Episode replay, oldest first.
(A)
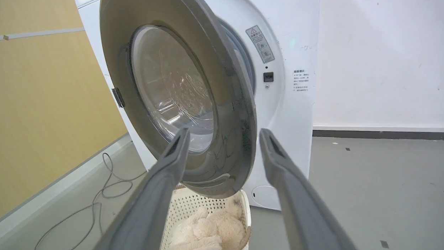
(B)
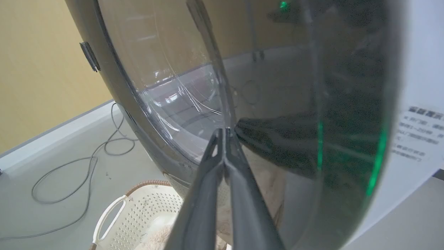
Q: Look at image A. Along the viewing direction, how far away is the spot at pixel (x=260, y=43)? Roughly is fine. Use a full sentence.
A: Measured from the camera, the spot at pixel (x=260, y=43) is 375 millimetres away.
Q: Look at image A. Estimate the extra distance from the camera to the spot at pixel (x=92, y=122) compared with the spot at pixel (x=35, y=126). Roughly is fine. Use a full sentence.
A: Along the optical axis, the spot at pixel (x=92, y=122) lies beyond the spot at pixel (x=35, y=126) by 242 millimetres.
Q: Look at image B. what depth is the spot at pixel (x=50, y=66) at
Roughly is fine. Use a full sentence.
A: The distance from the camera to the spot at pixel (x=50, y=66) is 749 millimetres.
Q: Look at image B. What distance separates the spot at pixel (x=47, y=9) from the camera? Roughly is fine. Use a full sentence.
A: Along the camera's viewing axis, the spot at pixel (x=47, y=9) is 670 millimetres out.
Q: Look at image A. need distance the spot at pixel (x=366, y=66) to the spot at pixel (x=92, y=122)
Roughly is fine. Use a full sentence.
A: distance from the spot at pixel (x=366, y=66) to the spot at pixel (x=92, y=122) is roughly 1455 millimetres
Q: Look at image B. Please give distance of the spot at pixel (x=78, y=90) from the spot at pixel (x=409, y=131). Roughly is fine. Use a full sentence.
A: The spot at pixel (x=409, y=131) lies at a distance from the spot at pixel (x=78, y=90) of about 1170 millimetres.
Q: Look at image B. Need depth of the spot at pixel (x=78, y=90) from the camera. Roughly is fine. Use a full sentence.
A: The spot at pixel (x=78, y=90) sits 868 millimetres from the camera.
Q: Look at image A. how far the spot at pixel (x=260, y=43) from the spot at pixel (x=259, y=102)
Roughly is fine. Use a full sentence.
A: Measured point to point, the spot at pixel (x=260, y=43) and the spot at pixel (x=259, y=102) are 138 millimetres apart.
